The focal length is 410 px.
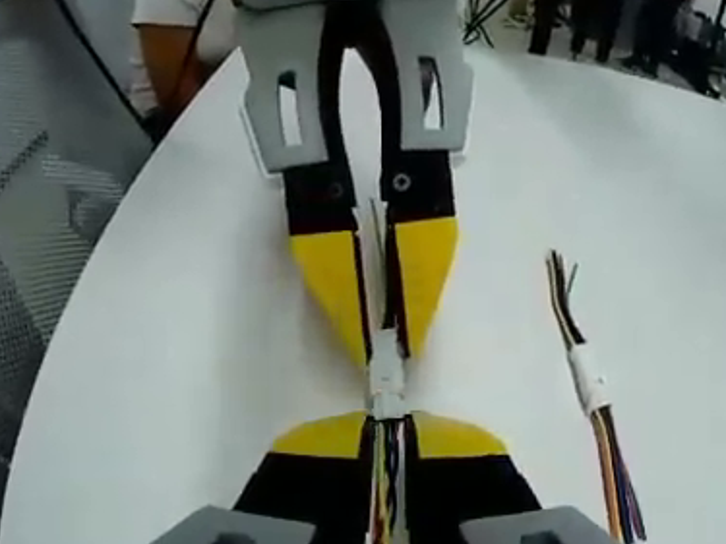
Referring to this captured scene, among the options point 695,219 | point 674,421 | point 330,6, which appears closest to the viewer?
point 330,6

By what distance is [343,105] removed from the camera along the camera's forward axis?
339 millimetres

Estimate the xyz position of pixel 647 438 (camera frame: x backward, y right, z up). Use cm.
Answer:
(-14.1, 12.7, -7.9)

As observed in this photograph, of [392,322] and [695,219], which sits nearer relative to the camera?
[392,322]

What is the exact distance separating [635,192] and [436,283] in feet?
0.796

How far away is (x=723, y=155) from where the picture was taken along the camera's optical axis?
341 mm

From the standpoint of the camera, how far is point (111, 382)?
0.517 ft

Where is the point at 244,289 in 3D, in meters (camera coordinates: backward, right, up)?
(-0.198, -0.059, -0.009)

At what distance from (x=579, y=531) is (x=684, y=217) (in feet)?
1.006

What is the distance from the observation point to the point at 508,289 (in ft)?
0.662

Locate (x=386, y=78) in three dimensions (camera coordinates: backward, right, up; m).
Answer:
(-0.137, 0.008, 0.070)

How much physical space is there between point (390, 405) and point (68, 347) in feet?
0.531

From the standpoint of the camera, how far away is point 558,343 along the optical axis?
0.179 m

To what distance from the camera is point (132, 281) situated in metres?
0.198

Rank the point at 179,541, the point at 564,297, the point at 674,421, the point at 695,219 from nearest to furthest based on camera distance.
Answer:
the point at 179,541
the point at 674,421
the point at 564,297
the point at 695,219

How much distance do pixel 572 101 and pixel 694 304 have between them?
28.4 centimetres

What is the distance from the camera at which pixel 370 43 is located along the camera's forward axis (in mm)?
137

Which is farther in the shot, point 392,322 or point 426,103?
point 392,322

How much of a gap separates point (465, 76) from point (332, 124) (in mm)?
50

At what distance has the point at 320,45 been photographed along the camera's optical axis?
12.5 cm

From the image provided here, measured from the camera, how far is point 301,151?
12.9 centimetres

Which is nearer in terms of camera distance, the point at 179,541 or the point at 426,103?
the point at 179,541

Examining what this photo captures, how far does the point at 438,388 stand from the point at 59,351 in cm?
18.6
